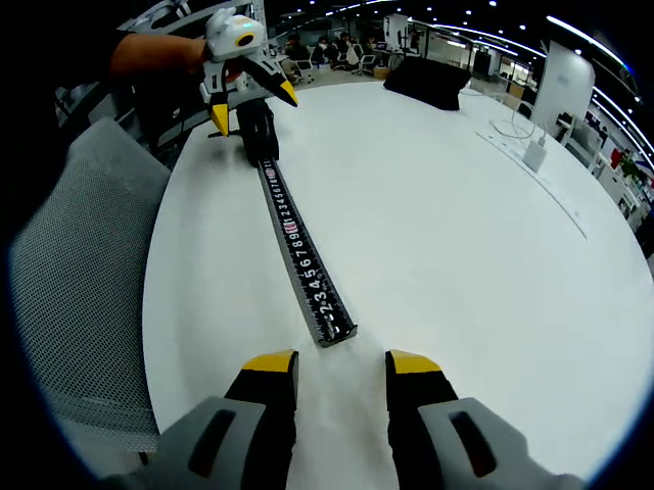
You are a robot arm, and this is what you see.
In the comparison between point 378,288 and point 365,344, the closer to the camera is point 365,344.
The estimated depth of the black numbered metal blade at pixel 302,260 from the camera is 15.9 cm.
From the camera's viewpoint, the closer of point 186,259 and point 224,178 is point 186,259.
